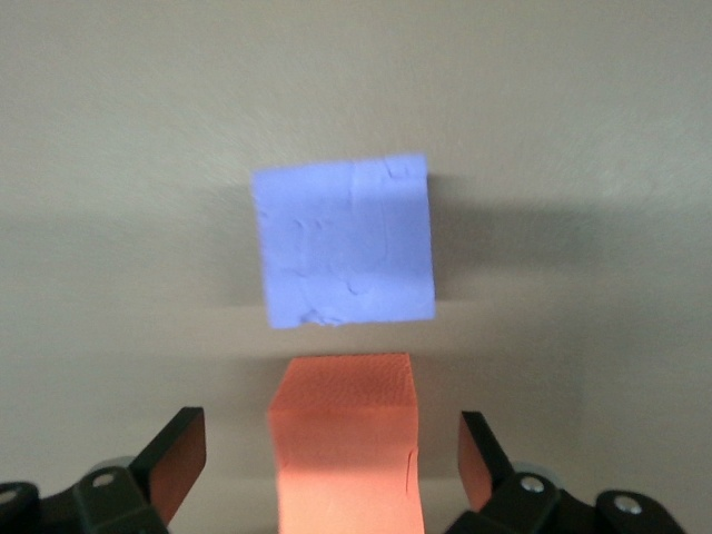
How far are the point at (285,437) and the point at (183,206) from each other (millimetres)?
approx. 122 mm
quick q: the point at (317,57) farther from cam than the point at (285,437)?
yes
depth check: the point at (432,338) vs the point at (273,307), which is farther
the point at (432,338)
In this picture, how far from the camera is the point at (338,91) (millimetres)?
approx. 200 mm
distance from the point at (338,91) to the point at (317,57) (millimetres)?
approx. 18 mm
